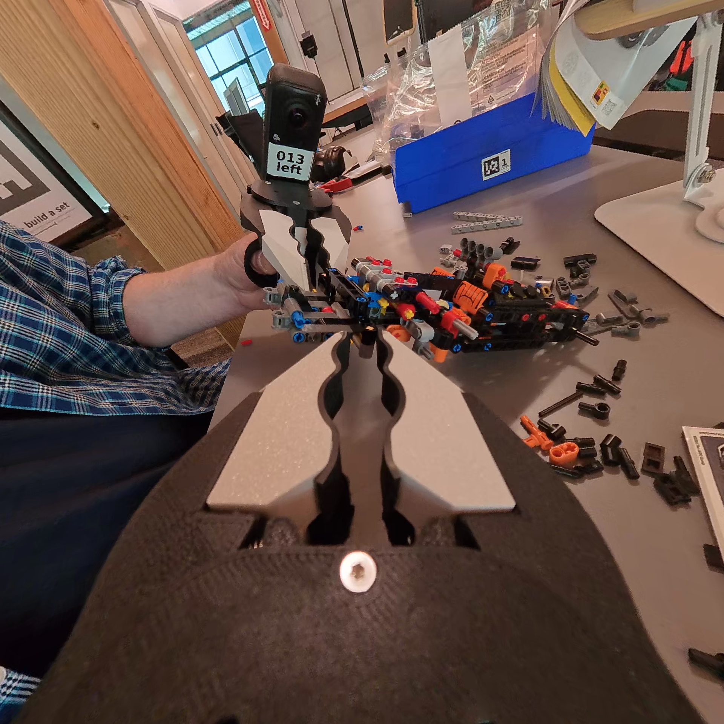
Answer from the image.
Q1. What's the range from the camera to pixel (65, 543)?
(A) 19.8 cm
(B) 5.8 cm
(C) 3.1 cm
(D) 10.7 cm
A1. A

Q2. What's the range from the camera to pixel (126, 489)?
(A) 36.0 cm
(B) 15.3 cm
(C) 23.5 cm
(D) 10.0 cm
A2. C

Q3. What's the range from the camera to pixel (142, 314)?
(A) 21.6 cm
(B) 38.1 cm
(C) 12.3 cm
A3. B

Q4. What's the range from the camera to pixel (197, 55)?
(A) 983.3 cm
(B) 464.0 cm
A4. B

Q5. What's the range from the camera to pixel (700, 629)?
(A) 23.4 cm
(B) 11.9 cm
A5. B

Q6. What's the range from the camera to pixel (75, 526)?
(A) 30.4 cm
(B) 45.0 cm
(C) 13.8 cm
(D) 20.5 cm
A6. D

